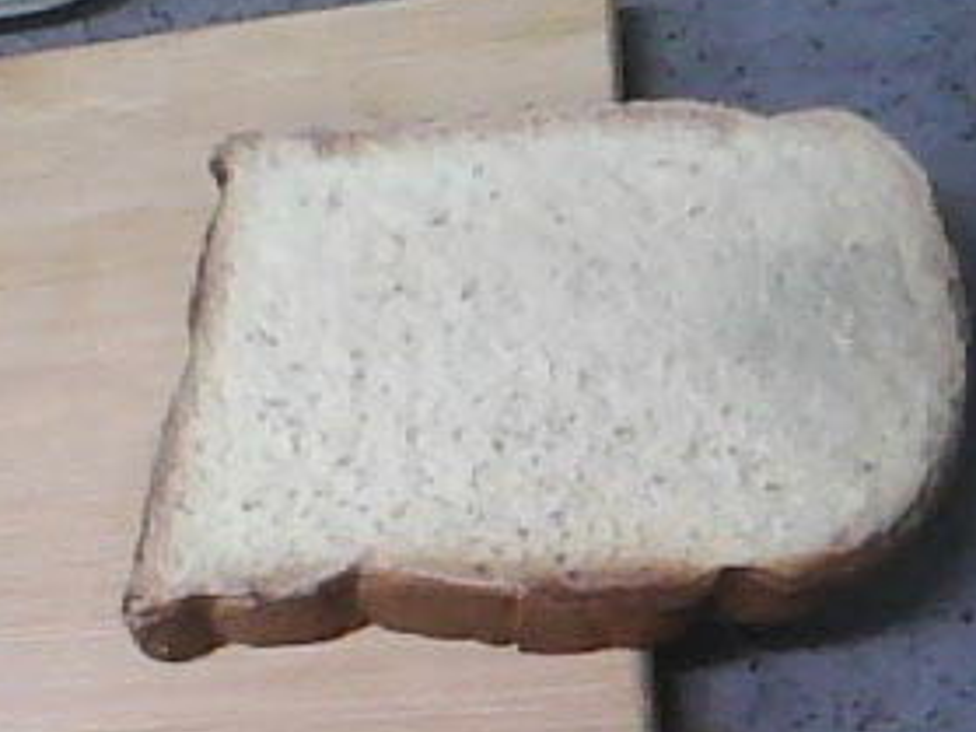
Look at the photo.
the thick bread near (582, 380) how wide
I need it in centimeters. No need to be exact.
Around 13 cm

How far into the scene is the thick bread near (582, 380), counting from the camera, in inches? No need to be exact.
Around 12 in

